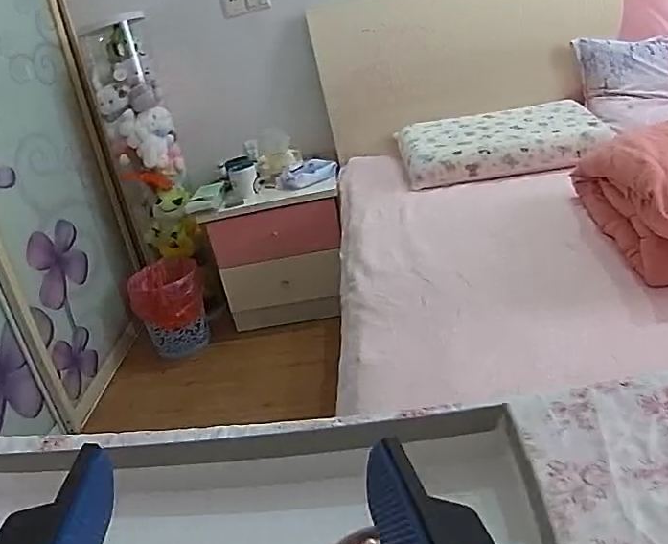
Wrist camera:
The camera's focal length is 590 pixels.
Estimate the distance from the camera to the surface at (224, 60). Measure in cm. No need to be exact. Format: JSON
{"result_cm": 206}
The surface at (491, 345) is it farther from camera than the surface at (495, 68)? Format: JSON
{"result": false}
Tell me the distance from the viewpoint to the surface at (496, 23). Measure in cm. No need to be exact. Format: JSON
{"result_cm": 191}
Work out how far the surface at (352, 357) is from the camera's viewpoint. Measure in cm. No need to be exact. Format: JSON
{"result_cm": 103}
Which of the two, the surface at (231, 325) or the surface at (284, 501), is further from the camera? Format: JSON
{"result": "surface at (231, 325)"}
